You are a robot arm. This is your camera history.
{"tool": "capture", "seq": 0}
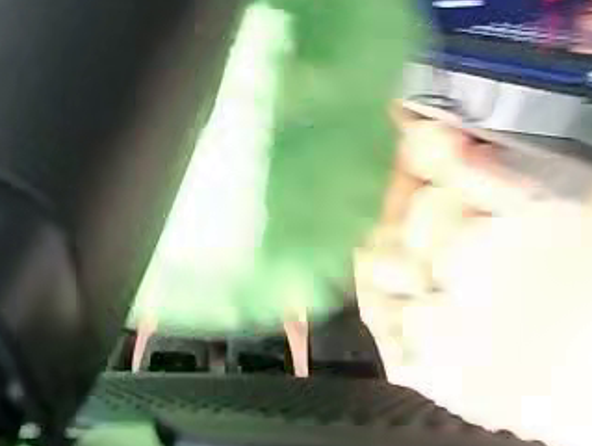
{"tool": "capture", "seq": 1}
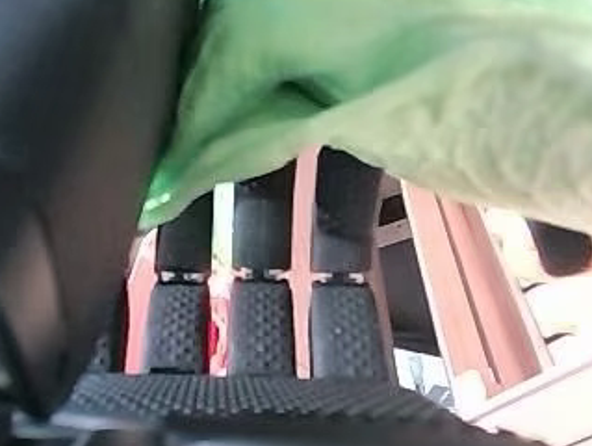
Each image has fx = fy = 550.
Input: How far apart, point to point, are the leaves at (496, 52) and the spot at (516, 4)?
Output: From the leaves at (496, 52) to the spot at (516, 4) it is 1 centimeter.
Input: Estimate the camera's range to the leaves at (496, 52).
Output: The leaves at (496, 52) lie at roughly 9 centimeters from the camera.
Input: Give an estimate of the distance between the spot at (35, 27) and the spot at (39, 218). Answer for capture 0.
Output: Straight-line distance, the spot at (35, 27) to the spot at (39, 218): 2 centimeters.
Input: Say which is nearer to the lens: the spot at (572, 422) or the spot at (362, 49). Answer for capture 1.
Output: Weighing the spot at (572, 422) against the spot at (362, 49) for camera distance, the nearer is the spot at (362, 49).
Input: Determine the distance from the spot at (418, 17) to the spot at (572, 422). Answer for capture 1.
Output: The spot at (418, 17) and the spot at (572, 422) sit about 45 centimeters from each other.
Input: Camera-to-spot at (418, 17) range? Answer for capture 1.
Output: The spot at (418, 17) sits 9 centimeters from the camera.
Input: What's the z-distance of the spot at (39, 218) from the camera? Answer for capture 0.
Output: The camera depth at the spot at (39, 218) is 5 centimeters.
